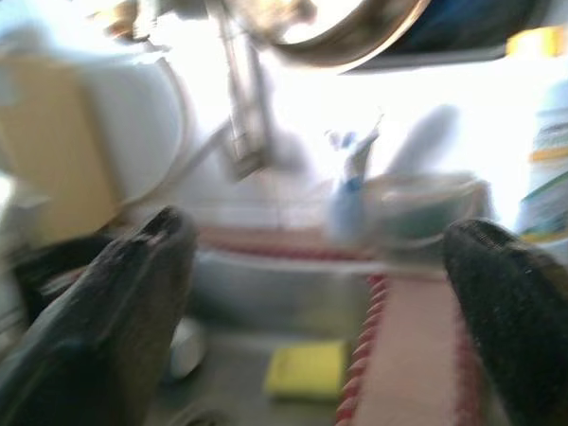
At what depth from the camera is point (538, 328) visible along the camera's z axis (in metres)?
0.064

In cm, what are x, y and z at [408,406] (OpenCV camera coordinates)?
(8.6, 13.4, 26.3)

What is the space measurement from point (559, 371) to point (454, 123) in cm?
41.9

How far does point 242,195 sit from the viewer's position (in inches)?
23.10

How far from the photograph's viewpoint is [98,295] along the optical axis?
6.3 centimetres

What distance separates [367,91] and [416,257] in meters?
0.205

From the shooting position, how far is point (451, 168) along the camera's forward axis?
44.9 centimetres

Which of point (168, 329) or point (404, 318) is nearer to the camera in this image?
point (168, 329)

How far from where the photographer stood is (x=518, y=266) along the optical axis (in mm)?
70

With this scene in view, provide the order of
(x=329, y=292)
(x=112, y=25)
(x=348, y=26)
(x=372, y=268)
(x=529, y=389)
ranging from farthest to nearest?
(x=329, y=292)
(x=372, y=268)
(x=348, y=26)
(x=112, y=25)
(x=529, y=389)

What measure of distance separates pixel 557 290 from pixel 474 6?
14.36 inches

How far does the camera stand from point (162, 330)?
77mm

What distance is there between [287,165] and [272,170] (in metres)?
0.026

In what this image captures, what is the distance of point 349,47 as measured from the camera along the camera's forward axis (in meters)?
0.393

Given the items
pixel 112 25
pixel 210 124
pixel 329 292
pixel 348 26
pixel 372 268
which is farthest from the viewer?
pixel 210 124

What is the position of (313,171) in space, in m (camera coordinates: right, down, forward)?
(0.041, -0.057, 0.524)

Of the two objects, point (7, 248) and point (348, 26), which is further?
point (7, 248)

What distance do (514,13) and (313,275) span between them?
0.337 metres

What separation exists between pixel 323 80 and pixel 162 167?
0.308 m

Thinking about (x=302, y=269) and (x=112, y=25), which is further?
(x=302, y=269)

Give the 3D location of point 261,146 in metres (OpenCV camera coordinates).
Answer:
(-0.031, -0.095, 0.538)

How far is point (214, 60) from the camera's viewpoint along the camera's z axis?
1.698ft

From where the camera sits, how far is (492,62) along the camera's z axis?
39.1 centimetres
